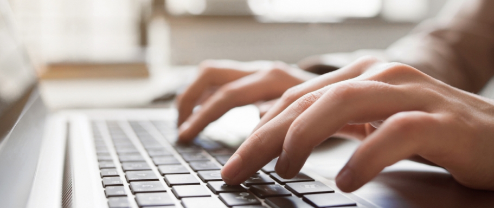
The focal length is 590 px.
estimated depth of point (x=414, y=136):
19.9 cm
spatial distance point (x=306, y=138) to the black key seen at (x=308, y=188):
1.8 cm
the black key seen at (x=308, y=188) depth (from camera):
21.4 cm
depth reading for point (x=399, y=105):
21.2 cm
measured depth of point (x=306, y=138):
21.1 cm
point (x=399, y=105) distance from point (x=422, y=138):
1.7 cm
